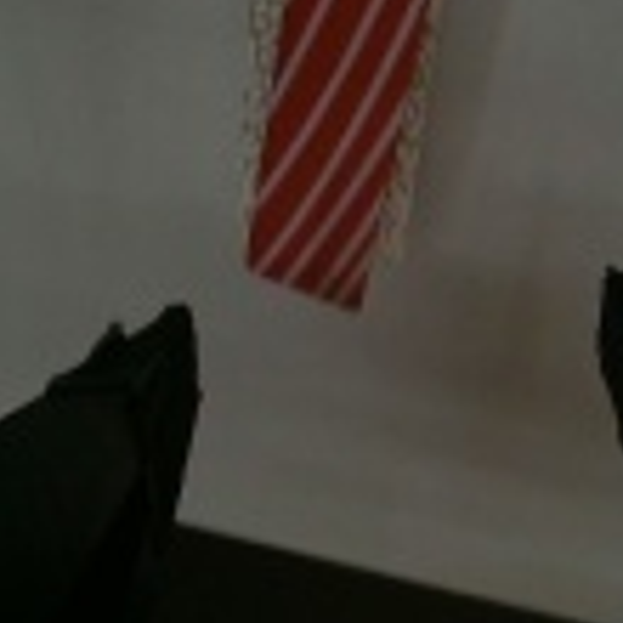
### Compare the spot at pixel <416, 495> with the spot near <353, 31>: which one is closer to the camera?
the spot near <353, 31>

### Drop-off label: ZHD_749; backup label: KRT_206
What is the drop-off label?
ZHD_749

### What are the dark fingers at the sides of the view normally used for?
Gripping and picking up objects

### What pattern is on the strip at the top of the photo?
Pale diagonal stripes

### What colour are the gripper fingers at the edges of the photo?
The gripper fingers are black.

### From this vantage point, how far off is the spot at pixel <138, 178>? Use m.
about 0.236 m

